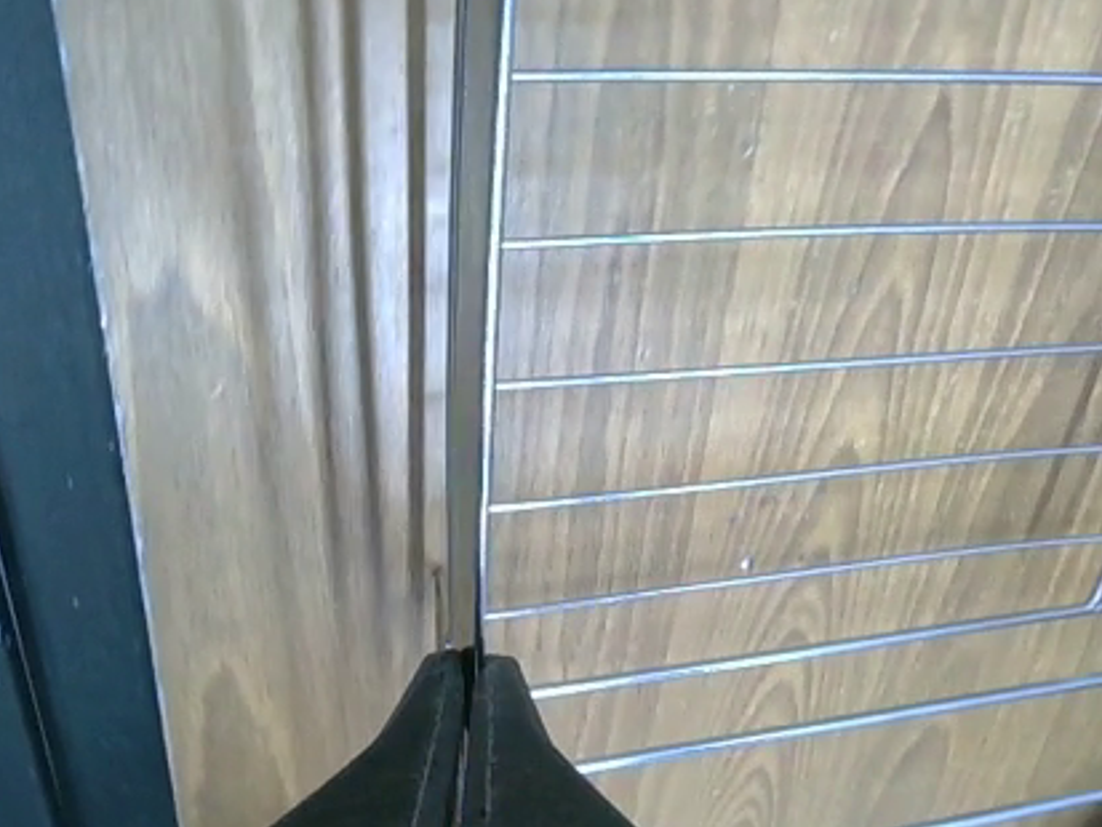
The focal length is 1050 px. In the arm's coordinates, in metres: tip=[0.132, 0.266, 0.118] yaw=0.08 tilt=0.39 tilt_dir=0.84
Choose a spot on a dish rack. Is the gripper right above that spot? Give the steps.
Dish rack: at (489, 73)
Where the gripper would land: (352, 366)
Offset right in the image ≈ 0.030 m
Offset up in the image ≈ 0.061 m
Image right, in the arm's axes = (cos(yaw), sin(yaw)) = (cos(0.08), sin(0.08)) = (0.997, 0.080)
Image up, in the arm's axes = (-sin(yaw), cos(yaw)) = (-0.080, 0.997)
Move = offset right * image right + offset up * image up = 0.030 * (0.997, 0.080) + 0.061 * (-0.080, 0.997) = (0.025, 0.063) m
New position = tip + move = (0.132, 0.266) + (0.025, 0.063) = (0.157, 0.329) m
Length of the move = sqrt(0.025^2 + 0.063^2) = 0.068 m
Lined up (within 0.02 m)? 0.068 >= 0.02, so no
